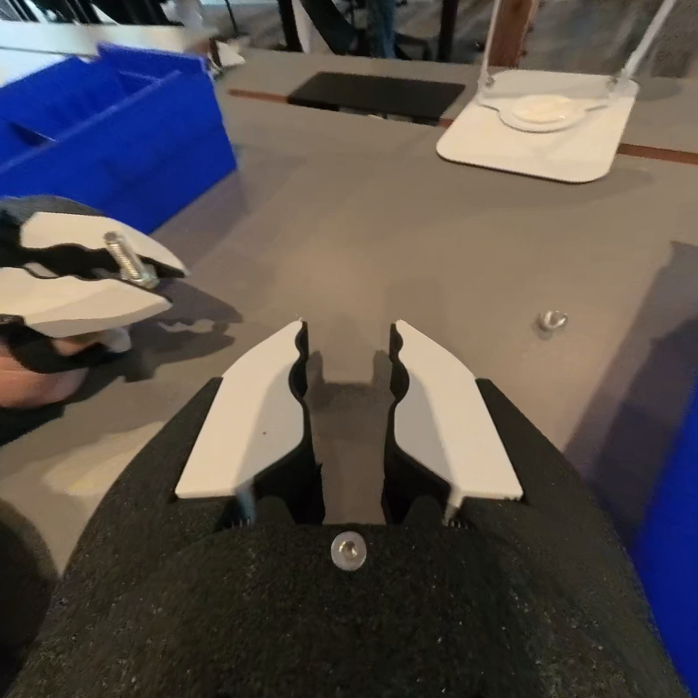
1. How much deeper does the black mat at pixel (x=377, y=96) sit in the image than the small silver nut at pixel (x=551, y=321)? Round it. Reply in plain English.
The black mat at pixel (x=377, y=96) sits 21 centimeters further back.
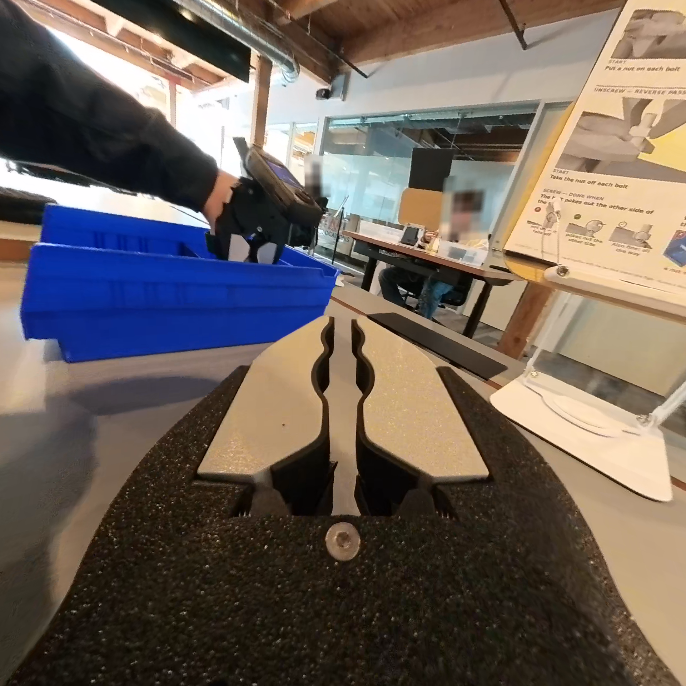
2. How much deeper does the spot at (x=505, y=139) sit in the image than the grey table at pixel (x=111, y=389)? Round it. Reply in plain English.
The spot at (x=505, y=139) sits 340 centimeters further back.
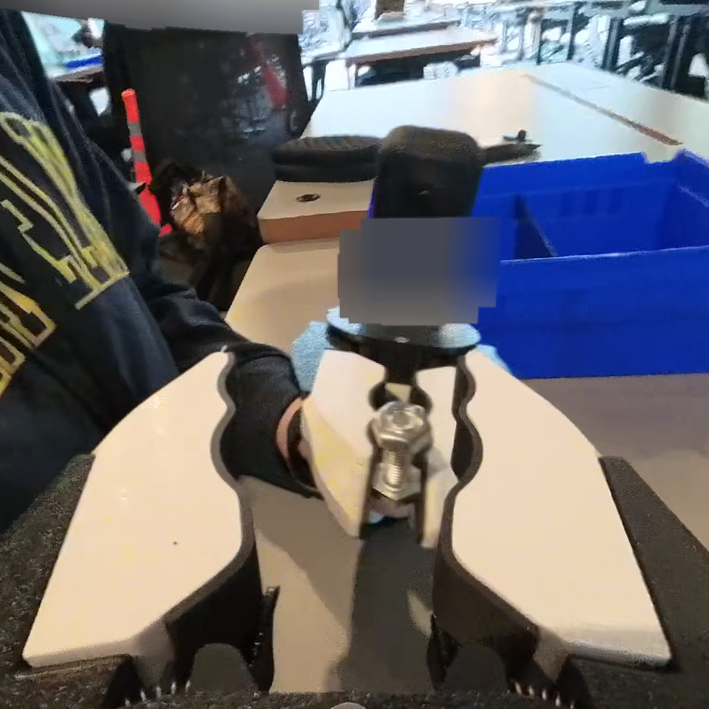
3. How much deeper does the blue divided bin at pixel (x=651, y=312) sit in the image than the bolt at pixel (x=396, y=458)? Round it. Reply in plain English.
The blue divided bin at pixel (x=651, y=312) sits 19 centimeters further back.
